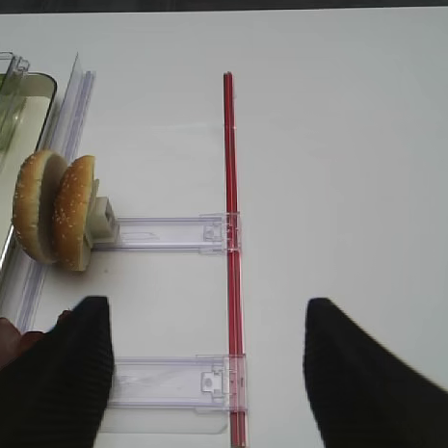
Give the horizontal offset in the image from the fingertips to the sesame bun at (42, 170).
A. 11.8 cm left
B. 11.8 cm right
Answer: A
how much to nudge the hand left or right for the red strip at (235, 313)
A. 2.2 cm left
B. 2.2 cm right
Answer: B
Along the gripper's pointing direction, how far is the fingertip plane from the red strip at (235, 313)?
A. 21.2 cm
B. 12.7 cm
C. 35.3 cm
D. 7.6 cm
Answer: A
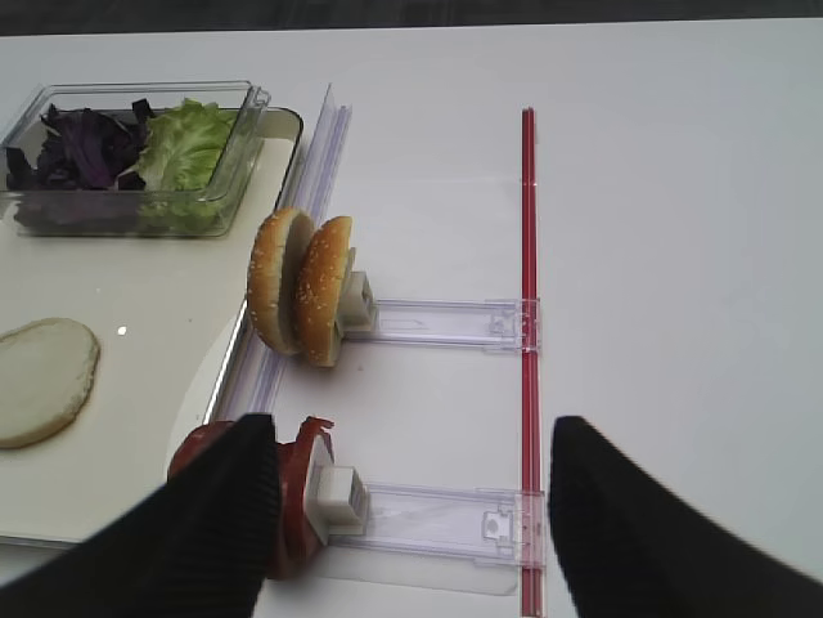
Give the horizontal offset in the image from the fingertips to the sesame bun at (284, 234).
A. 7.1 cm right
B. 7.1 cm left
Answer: B
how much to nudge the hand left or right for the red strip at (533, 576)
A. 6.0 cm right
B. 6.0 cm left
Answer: A
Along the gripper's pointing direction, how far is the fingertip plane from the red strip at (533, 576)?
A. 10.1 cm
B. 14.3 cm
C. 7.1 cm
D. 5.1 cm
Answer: B
